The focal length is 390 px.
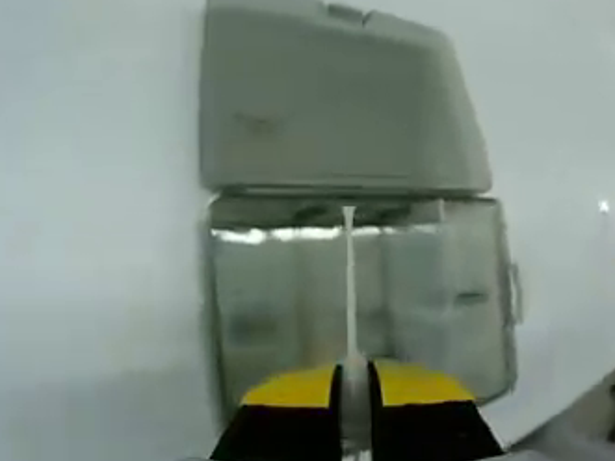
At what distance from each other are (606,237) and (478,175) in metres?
0.264

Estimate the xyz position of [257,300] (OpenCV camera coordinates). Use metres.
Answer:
(-0.025, 0.035, 0.194)

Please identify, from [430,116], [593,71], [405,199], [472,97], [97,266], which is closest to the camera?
[97,266]

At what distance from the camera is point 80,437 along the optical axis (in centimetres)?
15.1

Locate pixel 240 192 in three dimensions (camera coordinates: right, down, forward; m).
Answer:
(-0.027, -0.015, 0.156)

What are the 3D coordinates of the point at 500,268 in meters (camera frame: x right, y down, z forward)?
(0.110, 0.024, 0.208)

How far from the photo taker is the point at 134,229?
0.175 meters

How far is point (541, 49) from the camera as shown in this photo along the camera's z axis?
0.334 metres

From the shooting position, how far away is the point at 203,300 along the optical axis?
0.181m

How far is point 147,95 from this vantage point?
0.597ft

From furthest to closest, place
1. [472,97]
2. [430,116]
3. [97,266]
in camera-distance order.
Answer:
[472,97], [430,116], [97,266]

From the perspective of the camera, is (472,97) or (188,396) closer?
(188,396)

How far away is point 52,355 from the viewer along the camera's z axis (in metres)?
0.152

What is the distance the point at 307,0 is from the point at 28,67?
0.161m

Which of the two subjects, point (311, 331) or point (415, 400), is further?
point (311, 331)

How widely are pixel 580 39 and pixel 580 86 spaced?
98 mm

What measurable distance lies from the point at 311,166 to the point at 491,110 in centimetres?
18.5

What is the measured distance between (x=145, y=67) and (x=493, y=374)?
10.04 inches

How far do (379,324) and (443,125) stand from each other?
12.7cm

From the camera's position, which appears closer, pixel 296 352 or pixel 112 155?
pixel 112 155

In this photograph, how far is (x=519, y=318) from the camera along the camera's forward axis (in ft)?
0.880

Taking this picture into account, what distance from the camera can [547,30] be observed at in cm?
34.8

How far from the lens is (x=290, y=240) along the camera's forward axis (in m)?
0.204
